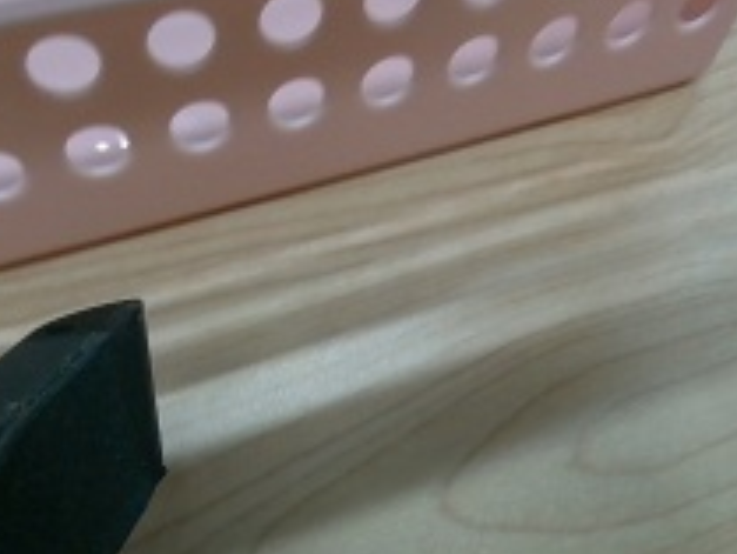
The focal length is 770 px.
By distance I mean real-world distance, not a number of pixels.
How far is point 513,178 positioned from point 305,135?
4.0cm

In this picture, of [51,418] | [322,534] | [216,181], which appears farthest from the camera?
[216,181]

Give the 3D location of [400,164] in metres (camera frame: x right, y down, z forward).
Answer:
(0.006, -0.021, 0.143)

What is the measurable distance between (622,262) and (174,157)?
0.076 meters

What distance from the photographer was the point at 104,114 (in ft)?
0.356

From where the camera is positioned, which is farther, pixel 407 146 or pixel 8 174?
pixel 407 146

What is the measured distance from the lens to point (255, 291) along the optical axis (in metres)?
0.127

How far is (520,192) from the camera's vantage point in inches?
5.52

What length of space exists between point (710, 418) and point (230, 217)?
0.282 ft

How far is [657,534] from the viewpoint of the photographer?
0.105 m

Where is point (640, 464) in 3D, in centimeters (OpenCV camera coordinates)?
(4.1, 2.8, 11.1)

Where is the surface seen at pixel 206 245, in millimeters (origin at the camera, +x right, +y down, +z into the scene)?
(-27, -5, 132)

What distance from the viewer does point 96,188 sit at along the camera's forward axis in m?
0.119

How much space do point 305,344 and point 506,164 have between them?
5.3 cm

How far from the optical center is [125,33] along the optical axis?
0.326 ft

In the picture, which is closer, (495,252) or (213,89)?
(213,89)

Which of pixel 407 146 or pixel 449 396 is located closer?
pixel 449 396

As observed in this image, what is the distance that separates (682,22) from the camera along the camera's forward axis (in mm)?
139

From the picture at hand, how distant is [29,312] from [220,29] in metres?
0.055

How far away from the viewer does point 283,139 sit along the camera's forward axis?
0.410 feet

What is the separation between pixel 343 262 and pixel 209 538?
5.0cm

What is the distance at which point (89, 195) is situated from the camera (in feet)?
0.394

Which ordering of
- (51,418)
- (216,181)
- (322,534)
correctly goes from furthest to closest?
1. (216,181)
2. (322,534)
3. (51,418)
